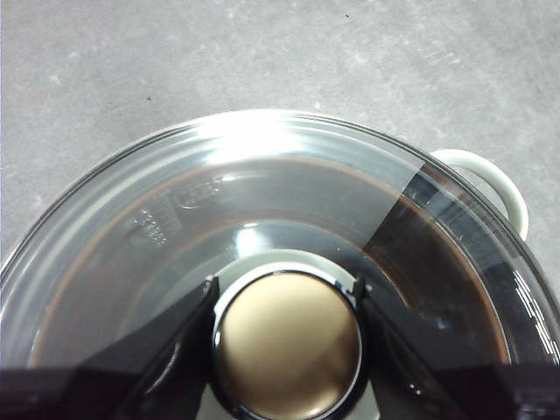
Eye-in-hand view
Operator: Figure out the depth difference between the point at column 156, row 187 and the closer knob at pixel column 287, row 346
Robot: roughly 8.6 centimetres
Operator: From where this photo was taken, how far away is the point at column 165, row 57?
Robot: roughly 38.9 centimetres
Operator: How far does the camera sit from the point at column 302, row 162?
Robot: roughly 20.1 centimetres
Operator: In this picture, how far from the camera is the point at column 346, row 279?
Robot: roughly 18.0 centimetres
